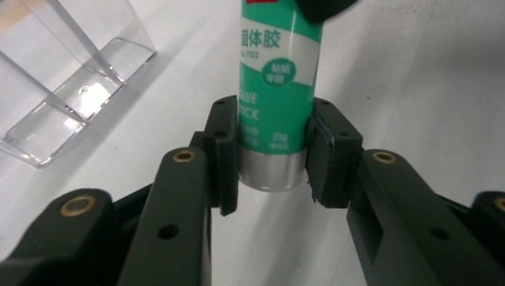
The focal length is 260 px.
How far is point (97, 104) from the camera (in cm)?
19.5
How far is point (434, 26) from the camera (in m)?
0.190
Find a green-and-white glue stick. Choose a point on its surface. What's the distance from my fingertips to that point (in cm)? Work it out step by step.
Where the fingertips would meet: at (264, 131), depth ≈ 10.8 cm
Green-and-white glue stick: at (281, 38), depth ≈ 8.1 cm
Ahead = object depth - fingertip depth = 8.1 - 10.8 = -2.7 cm
Right of the fingertips ≈ 0.4 cm
Down from the fingertips ≈ -2.8 cm
Total distance = sqrt(ahead^2 + right^2 + down^2) = sqrt((-2.7)^2 + 0.4^2 + (-2.8)^2) = 3.9 cm
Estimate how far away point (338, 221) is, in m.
0.131
